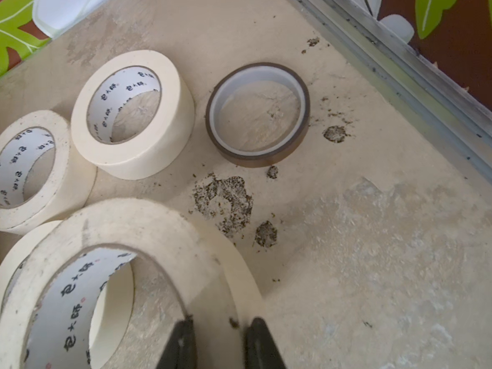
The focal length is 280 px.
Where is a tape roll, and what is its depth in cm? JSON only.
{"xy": [141, 71], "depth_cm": 28.1}
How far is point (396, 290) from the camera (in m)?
0.18
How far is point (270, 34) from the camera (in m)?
0.29
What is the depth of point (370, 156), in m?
0.22
